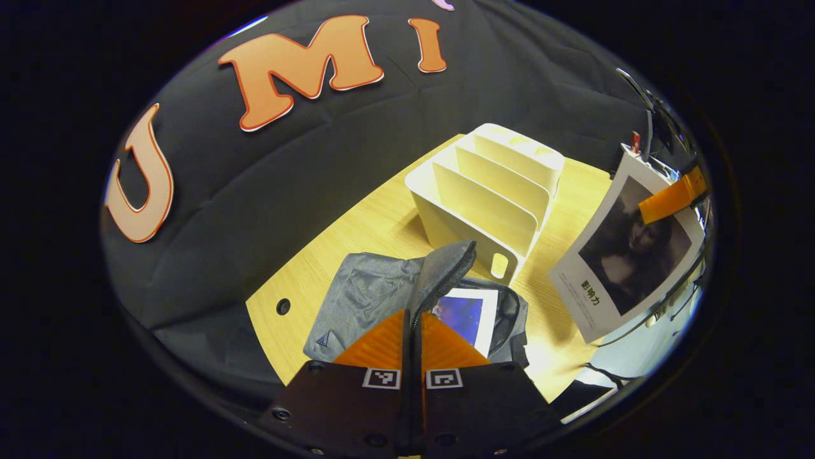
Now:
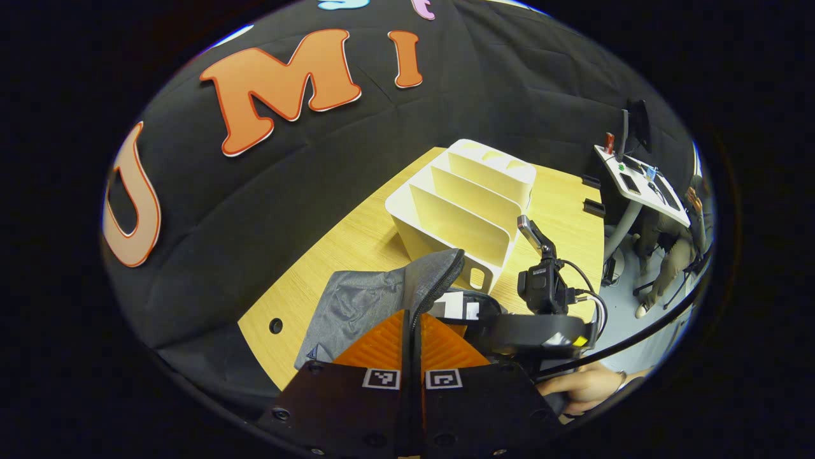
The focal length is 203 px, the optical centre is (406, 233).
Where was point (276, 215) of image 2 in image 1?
[293, 192]
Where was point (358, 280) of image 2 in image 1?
[375, 265]
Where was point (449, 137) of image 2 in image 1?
[473, 124]
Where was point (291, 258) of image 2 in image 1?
[306, 238]
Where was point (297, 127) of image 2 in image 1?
[317, 104]
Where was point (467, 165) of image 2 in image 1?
[494, 148]
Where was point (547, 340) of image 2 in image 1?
moved
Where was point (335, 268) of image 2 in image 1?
[351, 249]
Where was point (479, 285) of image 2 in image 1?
[500, 274]
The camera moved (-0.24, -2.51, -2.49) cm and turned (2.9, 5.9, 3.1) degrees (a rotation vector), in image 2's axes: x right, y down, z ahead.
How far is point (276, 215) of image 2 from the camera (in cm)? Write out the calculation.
Same point in image 1: (293, 192)
Lens distortion: too large to triangulate
Estimated depth ~ 44.7 cm
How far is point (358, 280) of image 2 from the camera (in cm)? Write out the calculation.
Same point in image 1: (375, 265)
Lens distortion: too large to triangulate
Estimated depth ~ 44.7 cm
